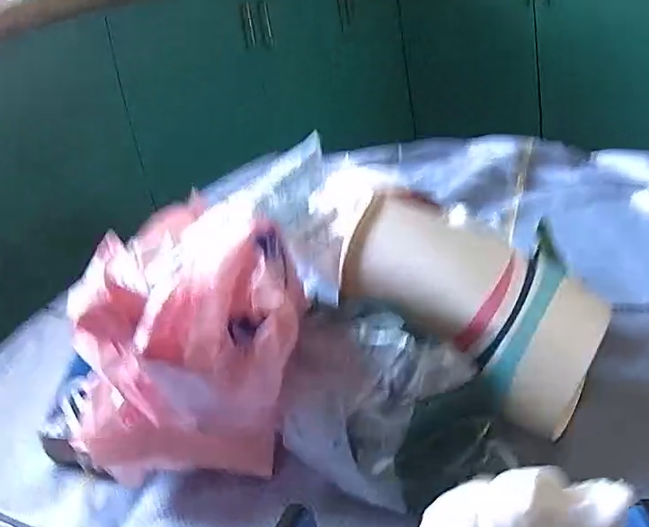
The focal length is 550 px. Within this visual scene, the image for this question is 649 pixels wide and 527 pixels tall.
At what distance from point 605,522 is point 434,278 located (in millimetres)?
88

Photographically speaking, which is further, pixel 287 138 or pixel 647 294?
pixel 287 138

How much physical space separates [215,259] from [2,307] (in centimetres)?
66.5

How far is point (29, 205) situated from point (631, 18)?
1.53 meters

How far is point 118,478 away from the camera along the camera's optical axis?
200 millimetres

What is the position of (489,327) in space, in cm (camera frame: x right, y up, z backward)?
(4.8, -1.8, -15.7)

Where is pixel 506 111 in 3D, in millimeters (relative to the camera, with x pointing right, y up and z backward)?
(545, 497, -1648)

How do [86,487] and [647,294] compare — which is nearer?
[86,487]

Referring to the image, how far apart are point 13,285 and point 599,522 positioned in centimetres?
77.5

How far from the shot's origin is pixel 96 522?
200 mm

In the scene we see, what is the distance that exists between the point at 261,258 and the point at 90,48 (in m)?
0.78

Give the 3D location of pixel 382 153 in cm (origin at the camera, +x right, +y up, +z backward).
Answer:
(4.8, 9.8, -48.7)

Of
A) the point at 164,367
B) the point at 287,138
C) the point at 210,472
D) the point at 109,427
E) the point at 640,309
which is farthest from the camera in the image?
the point at 287,138

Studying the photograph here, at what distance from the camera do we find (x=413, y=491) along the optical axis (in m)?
0.16

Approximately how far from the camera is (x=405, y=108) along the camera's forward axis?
175.4cm

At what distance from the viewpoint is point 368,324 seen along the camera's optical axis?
0.16 meters

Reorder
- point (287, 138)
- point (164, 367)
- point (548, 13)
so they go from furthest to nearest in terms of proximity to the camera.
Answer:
point (548, 13), point (287, 138), point (164, 367)

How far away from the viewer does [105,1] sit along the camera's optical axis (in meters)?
0.77

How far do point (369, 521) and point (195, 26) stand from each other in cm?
98.7

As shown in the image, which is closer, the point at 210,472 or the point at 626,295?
the point at 210,472

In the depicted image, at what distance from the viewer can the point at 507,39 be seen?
1.54 meters

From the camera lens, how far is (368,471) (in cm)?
15.4

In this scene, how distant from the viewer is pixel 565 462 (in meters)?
0.17
